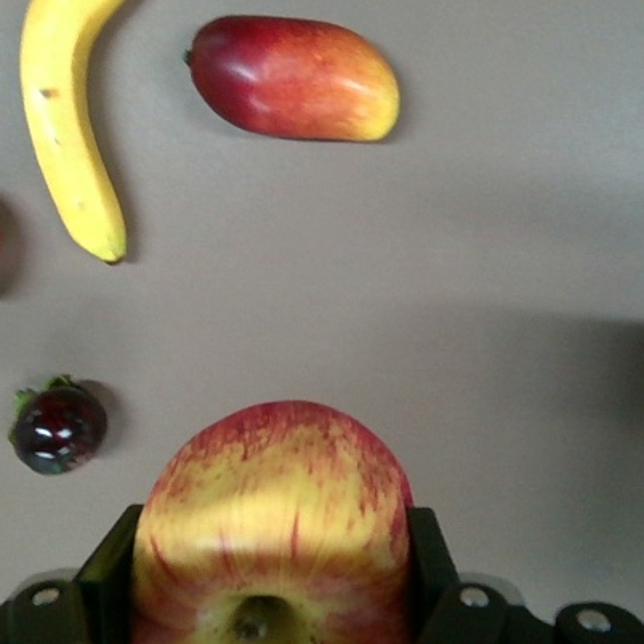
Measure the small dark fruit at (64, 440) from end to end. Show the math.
Physical size ≈ 5.7 cm
Opposite edges: (40, 391), (78, 467)
Size in pixels = √((78 - 40)² + (467 - 391)²) = 85 px
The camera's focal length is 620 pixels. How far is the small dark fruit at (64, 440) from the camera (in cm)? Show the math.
Distance = focal length × physical size / size in pixels = 620 × 5.7 / 85 = 41.6 cm
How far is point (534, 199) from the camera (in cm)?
39.6
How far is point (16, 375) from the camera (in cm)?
44.7
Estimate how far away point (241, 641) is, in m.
0.125
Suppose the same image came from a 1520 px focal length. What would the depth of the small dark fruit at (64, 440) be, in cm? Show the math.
Distance = focal length × physical size / size in pixels = 1520 × 5.7 / 85 = 101.9 cm
